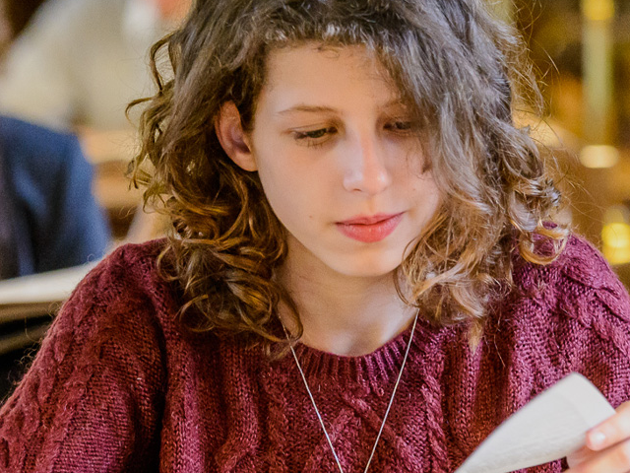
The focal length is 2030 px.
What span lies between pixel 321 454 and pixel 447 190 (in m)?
0.25

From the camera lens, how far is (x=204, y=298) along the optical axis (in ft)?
5.47

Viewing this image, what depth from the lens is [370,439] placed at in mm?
1653

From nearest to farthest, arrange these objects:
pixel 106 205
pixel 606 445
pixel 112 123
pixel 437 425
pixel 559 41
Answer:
pixel 606 445 < pixel 437 425 < pixel 106 205 < pixel 112 123 < pixel 559 41

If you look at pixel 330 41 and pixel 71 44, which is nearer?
pixel 330 41

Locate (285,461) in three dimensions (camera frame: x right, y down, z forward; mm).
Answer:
(-24, 184, 1649)

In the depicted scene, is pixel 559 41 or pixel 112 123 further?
pixel 559 41

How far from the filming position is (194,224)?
5.48 feet

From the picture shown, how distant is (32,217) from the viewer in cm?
301

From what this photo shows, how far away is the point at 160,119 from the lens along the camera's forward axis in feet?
5.71

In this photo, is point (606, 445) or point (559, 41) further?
point (559, 41)

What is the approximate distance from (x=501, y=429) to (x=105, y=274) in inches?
20.8

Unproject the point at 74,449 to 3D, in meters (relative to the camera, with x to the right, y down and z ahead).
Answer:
(-0.19, 0.17, 1.61)

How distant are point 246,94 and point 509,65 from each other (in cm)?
23

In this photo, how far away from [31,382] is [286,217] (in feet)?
0.85

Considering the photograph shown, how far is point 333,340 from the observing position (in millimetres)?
1701

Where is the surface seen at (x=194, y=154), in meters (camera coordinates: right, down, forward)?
(-0.10, -0.07, 1.67)

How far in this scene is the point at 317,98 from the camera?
1.54 metres

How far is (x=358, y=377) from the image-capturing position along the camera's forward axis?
66.0 inches

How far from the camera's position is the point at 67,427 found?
162 cm

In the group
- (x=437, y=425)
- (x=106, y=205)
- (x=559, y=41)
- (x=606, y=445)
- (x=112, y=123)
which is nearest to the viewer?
(x=606, y=445)

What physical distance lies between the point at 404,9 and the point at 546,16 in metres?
8.05

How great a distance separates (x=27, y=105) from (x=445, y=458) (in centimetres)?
428
